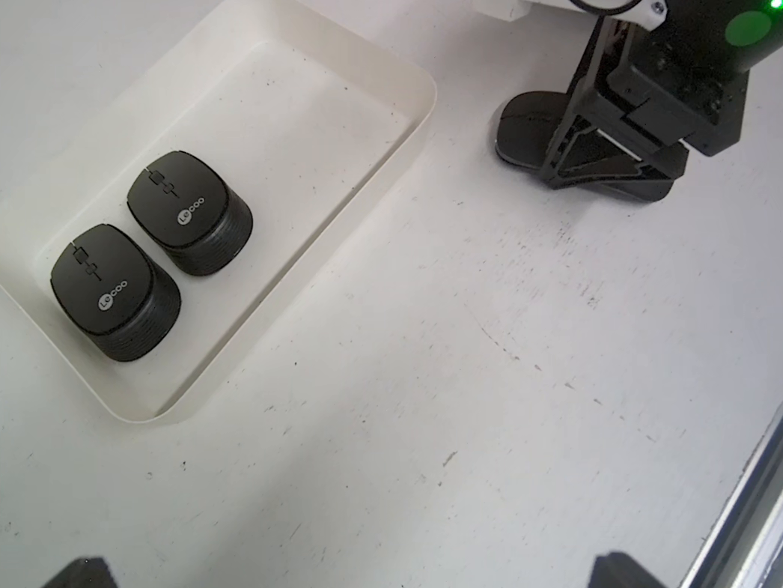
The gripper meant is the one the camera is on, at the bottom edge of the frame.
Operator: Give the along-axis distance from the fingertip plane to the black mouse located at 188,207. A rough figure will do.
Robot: about 25 centimeters
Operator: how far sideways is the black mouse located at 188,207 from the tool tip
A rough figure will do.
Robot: left 10 centimeters
